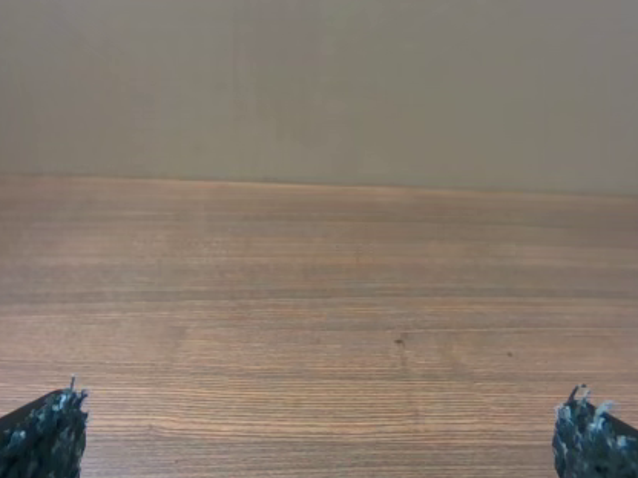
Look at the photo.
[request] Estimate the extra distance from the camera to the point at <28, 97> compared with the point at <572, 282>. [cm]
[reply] Approximately 11.8 centimetres
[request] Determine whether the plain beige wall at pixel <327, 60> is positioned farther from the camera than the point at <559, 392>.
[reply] Yes
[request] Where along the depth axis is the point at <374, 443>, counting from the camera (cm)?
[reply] Approximately 29.4 centimetres
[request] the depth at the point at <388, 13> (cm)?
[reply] Approximately 53.7 centimetres
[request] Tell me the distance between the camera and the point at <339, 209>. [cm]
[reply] Approximately 57.0 centimetres
